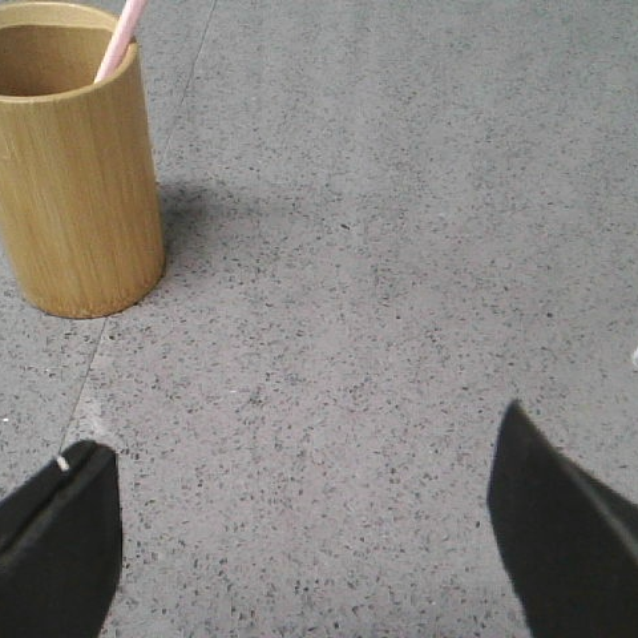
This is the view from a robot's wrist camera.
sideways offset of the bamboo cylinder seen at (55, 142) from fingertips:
Left: 98 mm
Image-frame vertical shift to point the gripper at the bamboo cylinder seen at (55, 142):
Up
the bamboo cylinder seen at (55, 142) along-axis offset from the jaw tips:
172 mm
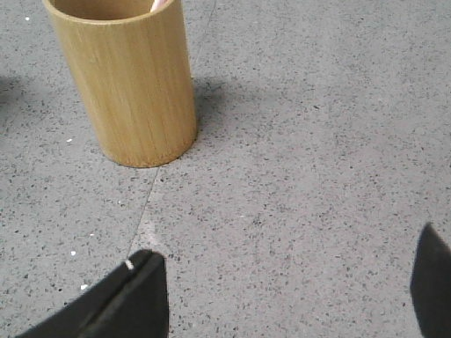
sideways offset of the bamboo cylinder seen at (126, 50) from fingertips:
Left: 97 mm
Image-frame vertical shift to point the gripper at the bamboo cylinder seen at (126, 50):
Up
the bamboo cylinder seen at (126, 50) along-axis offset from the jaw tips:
173 mm
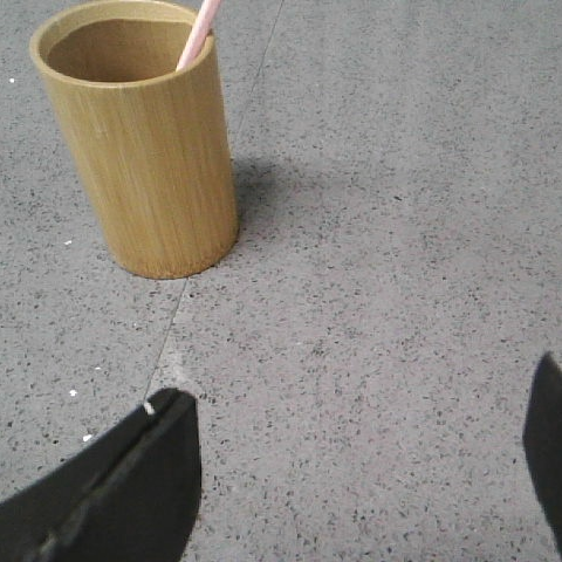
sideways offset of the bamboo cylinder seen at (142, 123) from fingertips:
Left: 98 mm
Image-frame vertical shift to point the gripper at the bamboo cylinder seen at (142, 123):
Up
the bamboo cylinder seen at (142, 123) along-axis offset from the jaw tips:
172 mm
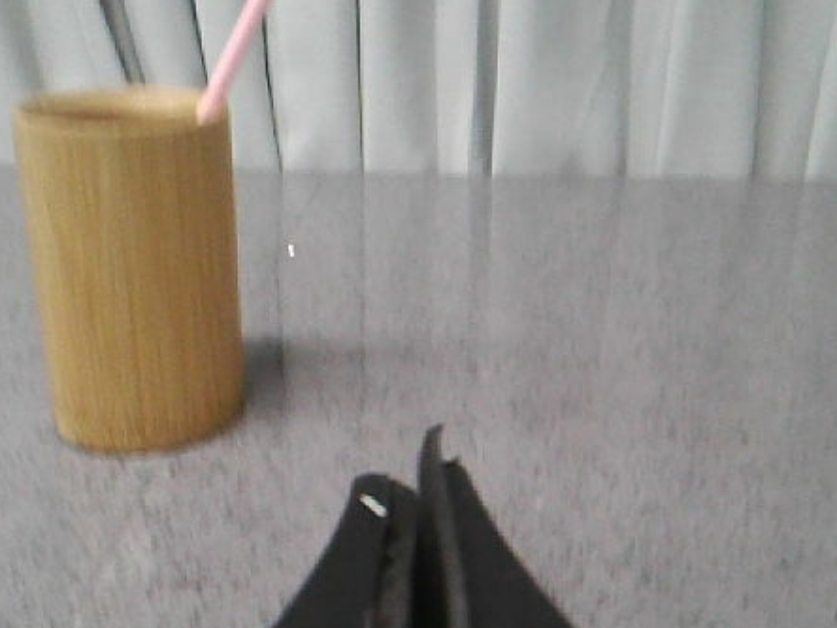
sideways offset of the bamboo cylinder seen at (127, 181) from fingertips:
Left: 102 mm
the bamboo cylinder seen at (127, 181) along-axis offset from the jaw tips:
232 mm
